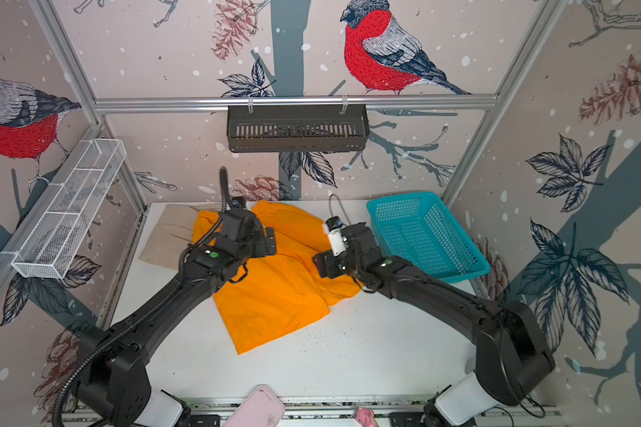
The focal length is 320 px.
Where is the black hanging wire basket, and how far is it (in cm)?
(344, 126), 95.3 cm
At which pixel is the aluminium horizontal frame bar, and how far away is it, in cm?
(421, 103), 95.2 cm
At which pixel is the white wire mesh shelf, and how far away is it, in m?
(47, 252), 0.706 m
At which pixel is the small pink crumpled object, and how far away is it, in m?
(367, 418), 0.732 m
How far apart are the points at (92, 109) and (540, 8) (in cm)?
120.7
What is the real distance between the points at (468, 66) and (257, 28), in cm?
59.2
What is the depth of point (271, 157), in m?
1.123
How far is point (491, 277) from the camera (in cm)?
99.9
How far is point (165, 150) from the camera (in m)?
1.088
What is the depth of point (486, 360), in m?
0.455
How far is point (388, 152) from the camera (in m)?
1.106
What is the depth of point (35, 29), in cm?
75.3
